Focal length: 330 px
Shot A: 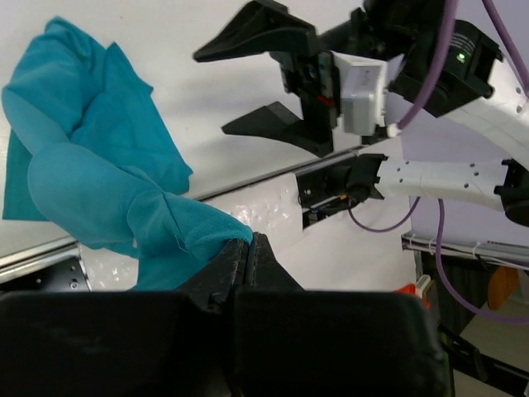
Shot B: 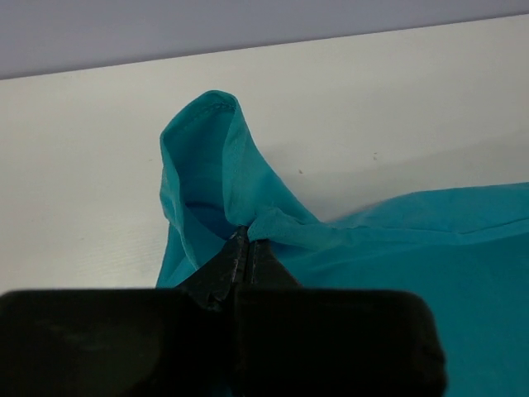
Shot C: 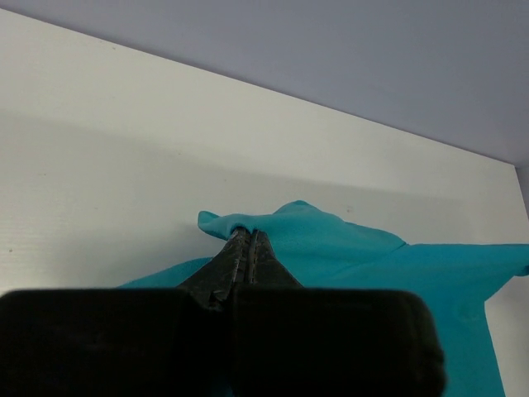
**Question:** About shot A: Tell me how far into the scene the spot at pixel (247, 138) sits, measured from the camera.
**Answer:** 60.1 centimetres

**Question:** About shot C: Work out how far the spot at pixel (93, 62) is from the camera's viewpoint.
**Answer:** 30.0 centimetres

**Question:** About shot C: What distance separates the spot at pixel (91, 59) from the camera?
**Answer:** 30.0 centimetres

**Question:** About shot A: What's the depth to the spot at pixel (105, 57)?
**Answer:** 44.2 centimetres

